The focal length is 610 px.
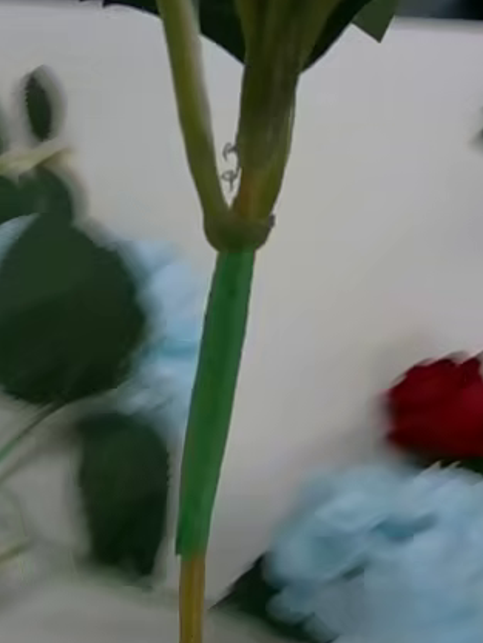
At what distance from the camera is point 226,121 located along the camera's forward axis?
489mm

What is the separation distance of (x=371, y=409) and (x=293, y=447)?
7.7 centimetres

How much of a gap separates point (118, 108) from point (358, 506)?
319mm

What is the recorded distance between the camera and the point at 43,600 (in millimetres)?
302

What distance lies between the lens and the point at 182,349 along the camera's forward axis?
0.327 m

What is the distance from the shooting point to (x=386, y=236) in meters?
0.530

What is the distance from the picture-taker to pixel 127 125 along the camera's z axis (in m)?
0.443

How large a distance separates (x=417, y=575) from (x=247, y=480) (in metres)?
0.118

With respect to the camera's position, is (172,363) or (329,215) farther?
(329,215)

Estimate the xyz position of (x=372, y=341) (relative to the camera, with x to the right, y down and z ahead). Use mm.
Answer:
(101, 17, 480)

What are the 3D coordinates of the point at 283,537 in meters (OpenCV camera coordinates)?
(0.026, 0.135, 0.368)

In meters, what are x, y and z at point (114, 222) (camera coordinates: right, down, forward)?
(-0.085, -0.066, 0.409)

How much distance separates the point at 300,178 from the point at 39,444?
0.301 m

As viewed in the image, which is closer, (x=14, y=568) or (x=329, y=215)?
(x=14, y=568)

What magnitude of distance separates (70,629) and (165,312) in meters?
0.178

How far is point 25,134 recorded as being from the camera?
1.304 feet

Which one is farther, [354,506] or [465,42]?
[465,42]

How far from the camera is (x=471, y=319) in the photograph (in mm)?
543

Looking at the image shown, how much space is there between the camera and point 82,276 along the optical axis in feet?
0.919

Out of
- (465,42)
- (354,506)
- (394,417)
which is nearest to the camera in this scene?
(354,506)

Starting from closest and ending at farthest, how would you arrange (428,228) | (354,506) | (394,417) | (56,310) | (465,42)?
(56,310) < (354,506) < (394,417) < (428,228) < (465,42)

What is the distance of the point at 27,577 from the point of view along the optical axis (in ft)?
0.991

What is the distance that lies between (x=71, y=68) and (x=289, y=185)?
0.183 metres
